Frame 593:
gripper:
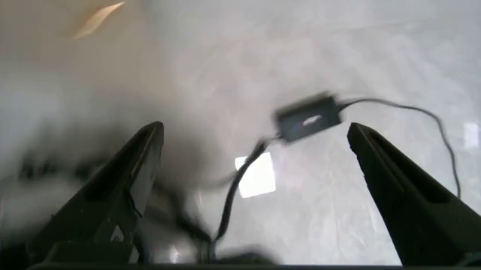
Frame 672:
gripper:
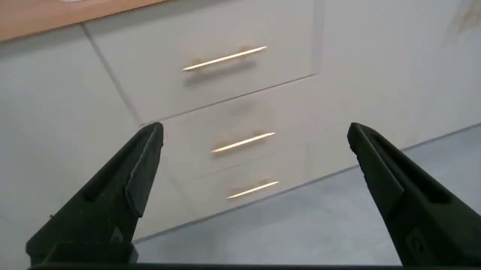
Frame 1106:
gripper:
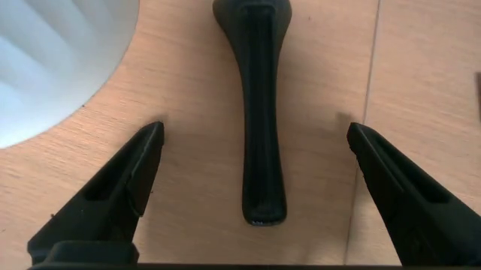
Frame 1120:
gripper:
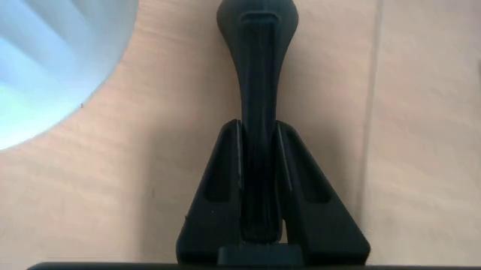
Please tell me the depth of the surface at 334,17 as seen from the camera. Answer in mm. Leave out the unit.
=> 158
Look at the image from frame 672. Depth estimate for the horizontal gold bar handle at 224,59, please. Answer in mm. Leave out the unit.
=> 453
